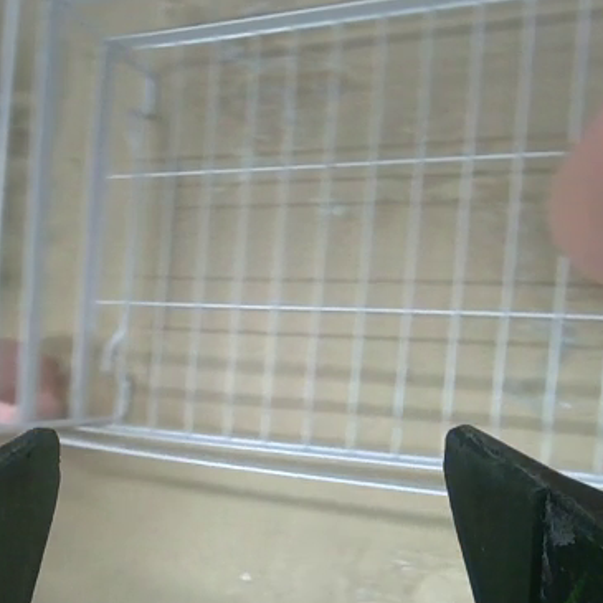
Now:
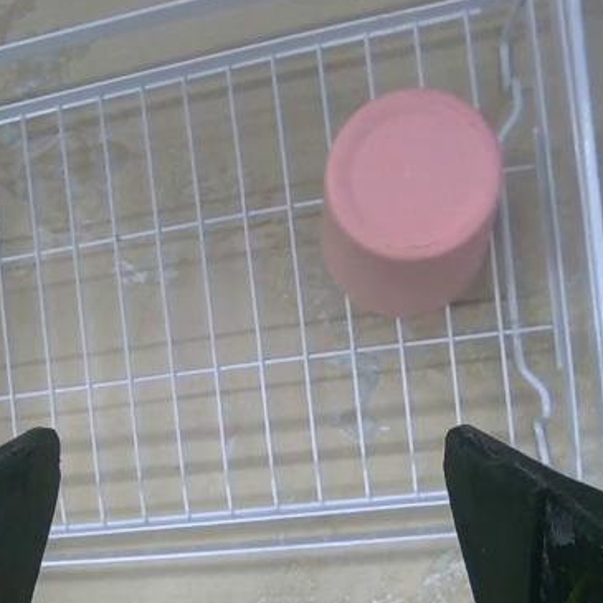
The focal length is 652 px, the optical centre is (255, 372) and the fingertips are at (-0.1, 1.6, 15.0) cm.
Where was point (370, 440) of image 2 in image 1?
[553, 414]
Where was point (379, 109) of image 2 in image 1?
out of view
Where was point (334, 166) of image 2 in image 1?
out of view
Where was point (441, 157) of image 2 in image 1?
out of view
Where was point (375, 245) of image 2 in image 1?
out of view
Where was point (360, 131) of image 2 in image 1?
out of view
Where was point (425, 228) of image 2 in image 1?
out of view
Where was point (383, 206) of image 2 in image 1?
out of view
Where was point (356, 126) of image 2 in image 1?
out of view
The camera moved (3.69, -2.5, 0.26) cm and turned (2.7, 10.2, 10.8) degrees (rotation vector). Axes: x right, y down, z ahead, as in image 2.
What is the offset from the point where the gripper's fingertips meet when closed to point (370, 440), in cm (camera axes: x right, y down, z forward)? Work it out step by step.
Same point in image 1: (553, 414)
Lens distortion: small
Corrected for the turn = (553, 414) rotated by (-2.7, -10.2, -10.8) degrees = (428, 398)
Shift in x = 428 − 370 = 58 px
Pixels from centre = 428 − 255 = 173 px
Depth = (focal length × move right − pixels from centre × move ahead) ÷ shift = (652 × 3.69 − 173 × 0.26) ÷ 58 = (2405.88 − 44.98) ÷ 58 = 2360.9 ÷ 58 = 40.7 cm
Right of the camera = (x − centre x) × depth ÷ focal length = (370 − 255) × 40.7 ÷ 652 = 7.2 cm
Down from the camera = (y − centre y) × depth ÷ focal length = (440 − 372) × 40.7 ÷ 652 = 4.2 cm
From the fingertips = (right, down, depth) − fingertips = (7.2, 4.2, 40.7) − (-0.1, 1.6, 15.0) = (7.3, 2.6, 25.7) cm
Between the fingers? no
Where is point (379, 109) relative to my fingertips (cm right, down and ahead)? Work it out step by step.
Same point in image 1: out of view, so can't triangulate
Estimated depth ≈ 22.5 cm
Right of the camera = (x − centre x) × depth ÷ focal length = (379 − 255) × 22.5 ÷ 652 = 4.3 cm
Down from the camera = (y − centre y) × depth ÷ focal length = (109 − 372) × 22.5 ÷ 652 = -9.1 cm
From the fingertips = (right, down, depth) − fingertips = (4.3, -9.1, 22.5) − (-0.1, 1.6, 15.0) = (4.4, -10.7, 7.5) cm
Between the fingers? no
